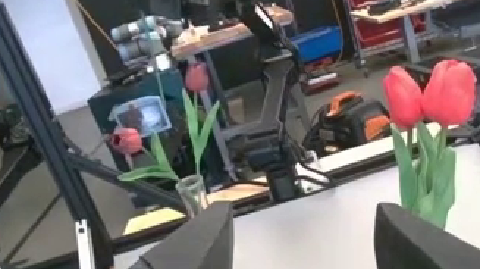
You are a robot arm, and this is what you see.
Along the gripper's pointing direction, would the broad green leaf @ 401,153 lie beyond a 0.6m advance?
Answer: No
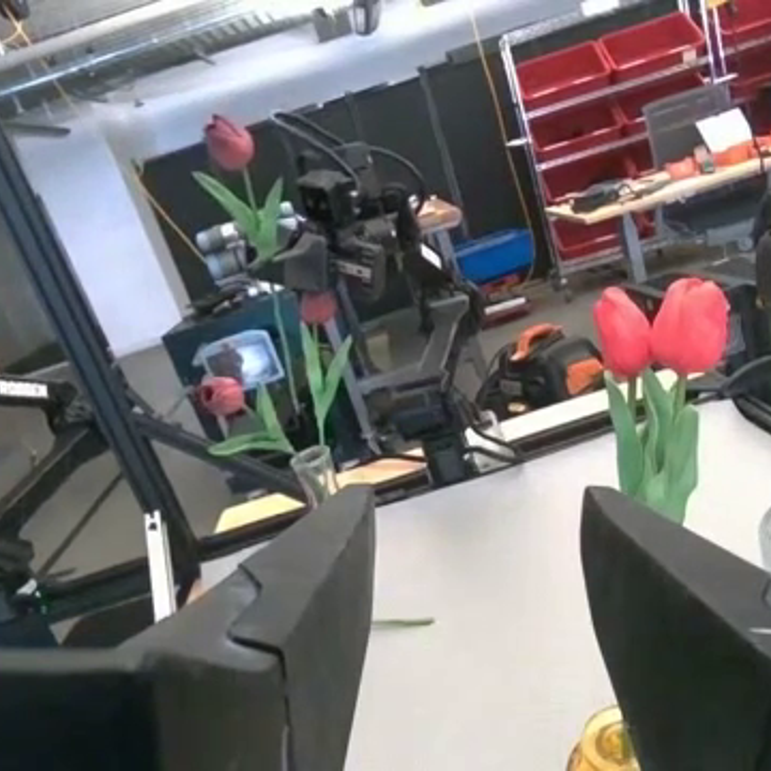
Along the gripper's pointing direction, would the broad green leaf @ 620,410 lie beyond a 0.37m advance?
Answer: No
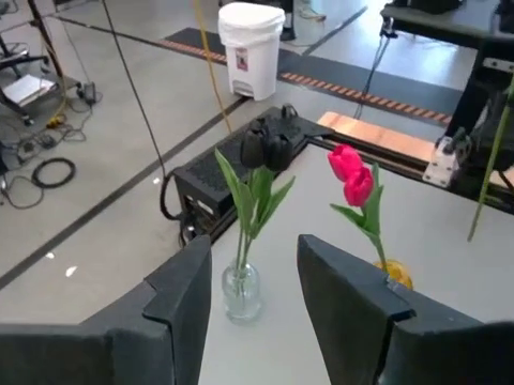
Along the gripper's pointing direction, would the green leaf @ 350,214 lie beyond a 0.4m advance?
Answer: No
